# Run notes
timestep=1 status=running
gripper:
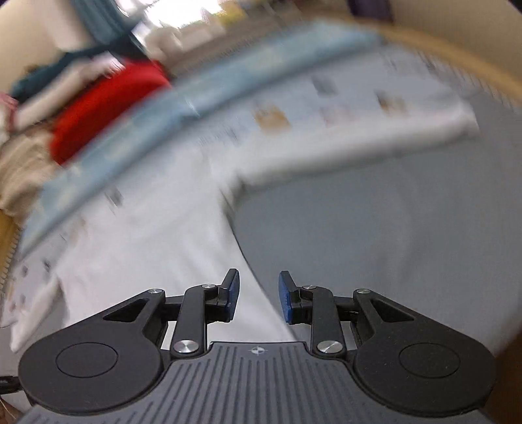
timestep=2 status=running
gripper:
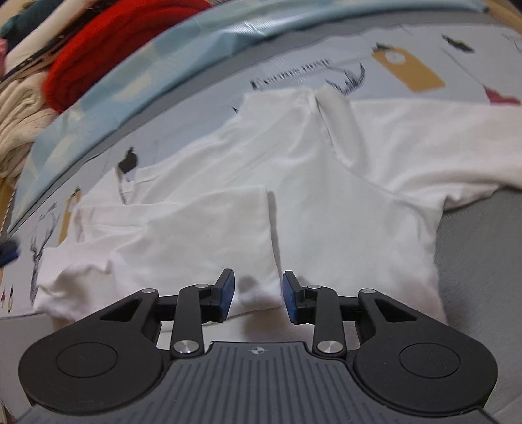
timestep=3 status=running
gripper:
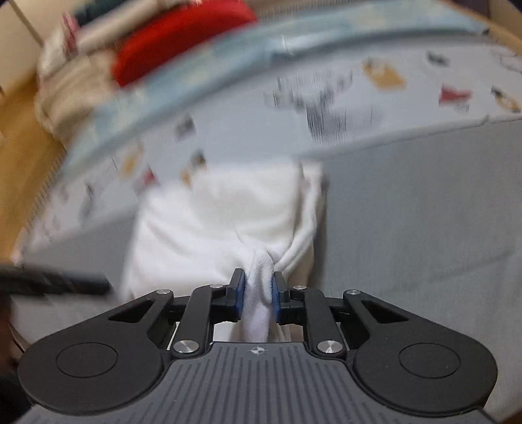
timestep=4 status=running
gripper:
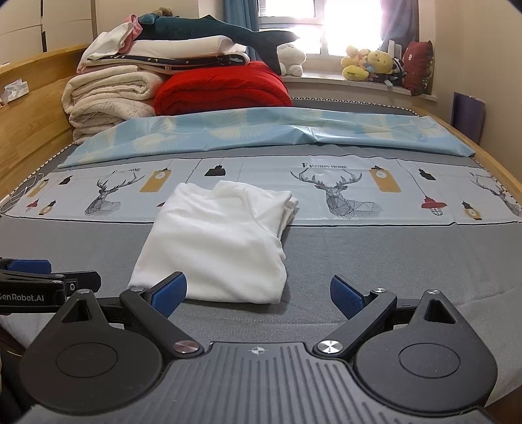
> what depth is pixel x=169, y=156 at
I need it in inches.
29.8
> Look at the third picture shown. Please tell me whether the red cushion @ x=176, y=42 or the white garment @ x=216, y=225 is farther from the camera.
red cushion
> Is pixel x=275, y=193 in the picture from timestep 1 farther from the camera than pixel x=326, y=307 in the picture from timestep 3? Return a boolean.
true
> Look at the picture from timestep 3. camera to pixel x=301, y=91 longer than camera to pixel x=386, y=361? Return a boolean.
true
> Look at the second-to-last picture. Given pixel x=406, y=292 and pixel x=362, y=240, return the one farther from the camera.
pixel x=362, y=240
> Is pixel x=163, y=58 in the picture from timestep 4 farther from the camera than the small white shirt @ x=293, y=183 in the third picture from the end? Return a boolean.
true
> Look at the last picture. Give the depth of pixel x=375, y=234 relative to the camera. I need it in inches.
16.5
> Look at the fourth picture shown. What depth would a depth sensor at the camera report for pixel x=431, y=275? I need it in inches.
12.9
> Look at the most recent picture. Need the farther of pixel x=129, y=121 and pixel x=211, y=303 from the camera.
pixel x=129, y=121
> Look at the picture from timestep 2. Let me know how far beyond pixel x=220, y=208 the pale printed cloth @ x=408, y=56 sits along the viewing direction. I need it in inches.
1.5
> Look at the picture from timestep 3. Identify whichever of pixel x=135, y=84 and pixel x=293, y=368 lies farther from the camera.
pixel x=135, y=84
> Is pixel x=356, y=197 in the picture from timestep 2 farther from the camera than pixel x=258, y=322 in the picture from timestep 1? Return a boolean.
false
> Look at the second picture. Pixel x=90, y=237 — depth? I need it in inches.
10.7
